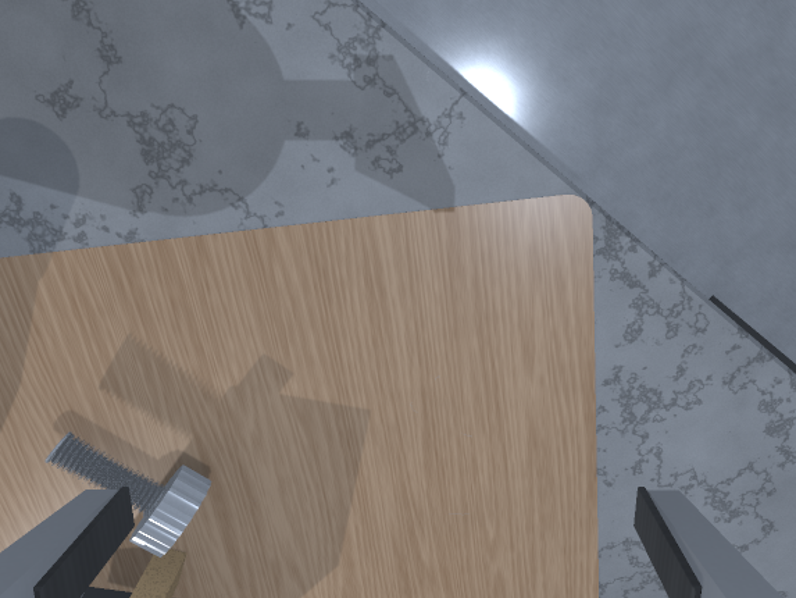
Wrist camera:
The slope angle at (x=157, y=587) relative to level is 90 degrees.
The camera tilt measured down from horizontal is 67 degrees.
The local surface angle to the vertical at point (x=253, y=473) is 90 degrees.
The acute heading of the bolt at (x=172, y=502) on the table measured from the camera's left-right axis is 38 degrees.
